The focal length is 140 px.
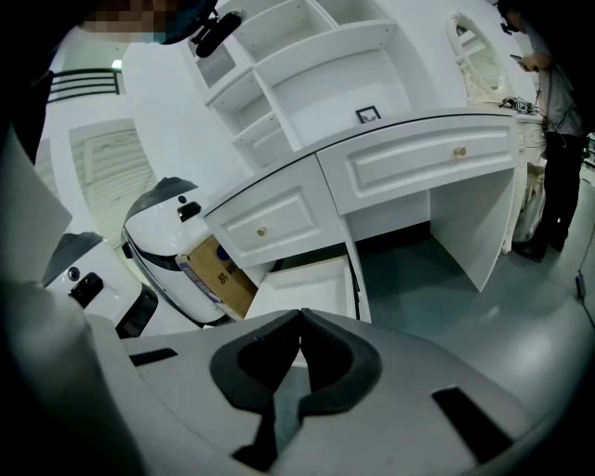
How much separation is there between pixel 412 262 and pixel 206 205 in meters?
1.394

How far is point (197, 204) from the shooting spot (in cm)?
76.2

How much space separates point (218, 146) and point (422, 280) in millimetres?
1593

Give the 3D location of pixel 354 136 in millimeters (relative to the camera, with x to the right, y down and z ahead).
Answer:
(102, -196, 222)

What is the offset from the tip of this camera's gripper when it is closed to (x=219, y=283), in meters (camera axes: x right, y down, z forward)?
(-0.325, 0.126, 0.413)

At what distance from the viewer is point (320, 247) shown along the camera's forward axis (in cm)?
37.0

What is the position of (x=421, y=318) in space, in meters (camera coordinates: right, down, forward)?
(0.575, 0.376, 0.492)

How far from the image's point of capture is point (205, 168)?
3.063 ft

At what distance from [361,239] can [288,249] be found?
0.782m

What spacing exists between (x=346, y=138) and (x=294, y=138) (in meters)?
0.480

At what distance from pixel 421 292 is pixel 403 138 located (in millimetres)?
760

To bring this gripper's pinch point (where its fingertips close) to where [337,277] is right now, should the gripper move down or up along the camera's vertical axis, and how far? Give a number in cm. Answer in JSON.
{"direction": "down", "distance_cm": 7.0}

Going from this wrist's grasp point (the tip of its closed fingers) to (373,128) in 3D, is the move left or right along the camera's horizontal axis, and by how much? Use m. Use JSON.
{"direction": "right", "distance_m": 0.142}

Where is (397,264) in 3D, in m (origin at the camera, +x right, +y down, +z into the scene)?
(0.631, 0.163, 0.805)

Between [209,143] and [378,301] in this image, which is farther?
[209,143]

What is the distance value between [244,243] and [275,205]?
0.166 m

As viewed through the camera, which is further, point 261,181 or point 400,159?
point 261,181

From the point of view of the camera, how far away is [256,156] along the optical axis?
2.544ft

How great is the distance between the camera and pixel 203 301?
0.667m

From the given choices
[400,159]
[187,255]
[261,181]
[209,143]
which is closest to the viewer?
[400,159]

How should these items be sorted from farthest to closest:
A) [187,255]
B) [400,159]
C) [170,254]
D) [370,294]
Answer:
[370,294]
[170,254]
[187,255]
[400,159]

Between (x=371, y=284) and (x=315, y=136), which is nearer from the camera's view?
(x=315, y=136)

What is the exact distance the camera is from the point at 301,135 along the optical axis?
0.718 m

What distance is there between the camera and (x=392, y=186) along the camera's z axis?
254 millimetres

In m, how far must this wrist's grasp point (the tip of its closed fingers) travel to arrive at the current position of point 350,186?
0.257

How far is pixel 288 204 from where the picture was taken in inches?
12.69

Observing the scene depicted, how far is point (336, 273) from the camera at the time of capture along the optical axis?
428 millimetres
